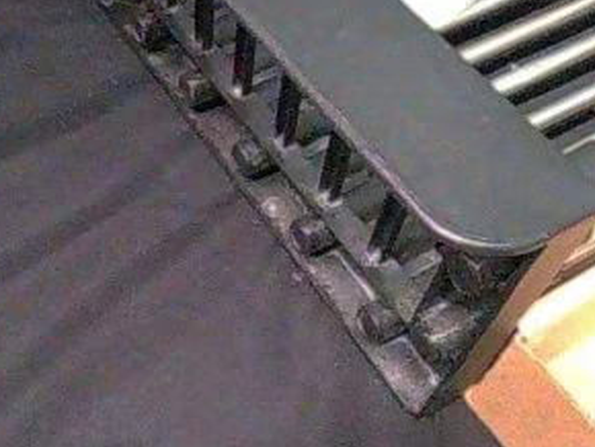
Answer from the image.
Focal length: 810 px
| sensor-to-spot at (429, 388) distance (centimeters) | 21 |
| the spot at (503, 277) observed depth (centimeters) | 16 |
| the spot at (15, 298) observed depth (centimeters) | 22 |
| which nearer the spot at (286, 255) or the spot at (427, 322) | spot at (427, 322) |
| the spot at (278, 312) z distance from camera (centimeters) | 23 |
